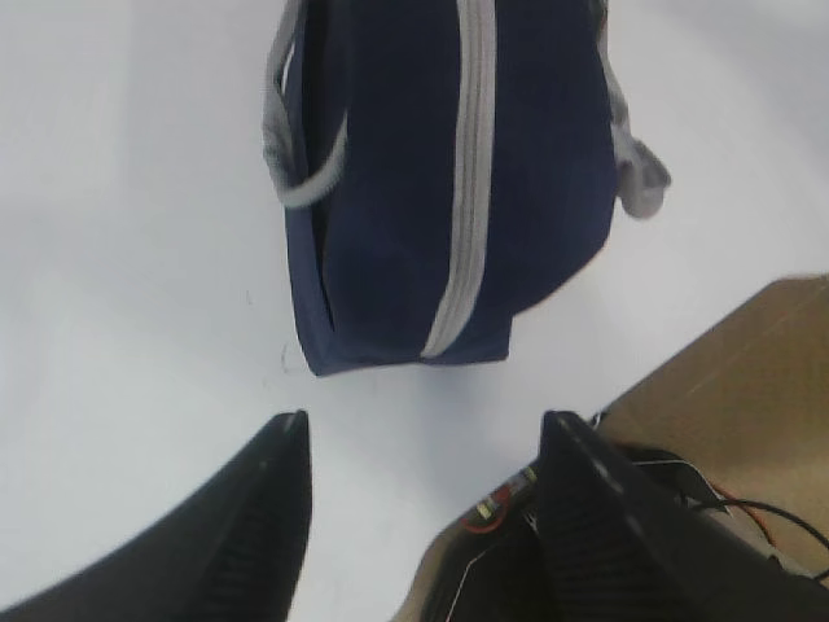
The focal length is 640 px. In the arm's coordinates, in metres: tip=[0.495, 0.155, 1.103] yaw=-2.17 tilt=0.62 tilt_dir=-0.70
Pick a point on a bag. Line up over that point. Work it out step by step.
Bag: at (444, 90)
Going straight down, the gripper lands at: (383, 452)
Offset right in the image ≈ 0.015 m
Offset up in the image ≈ 0.142 m
Image right, in the arm's axes = (cos(yaw), sin(yaw)) = (cos(-2.17), sin(-2.17)) = (-0.564, -0.826)
Image up, in the arm's axes = (-sin(yaw), cos(yaw)) = (0.826, -0.564)
Move = offset right × image right + offset up × image up = 0.015 × (-0.564, -0.826) + 0.142 × (0.826, -0.564) = (0.109, -0.092) m
Target = tip + move = (0.495, 0.155) + (0.109, -0.092) = (0.604, 0.063) m
Length of the move = √(0.109² + (-0.092)²) = 0.143 m
Lined up already (within 0.02 m)? 0.143 ≥ 0.02, so no
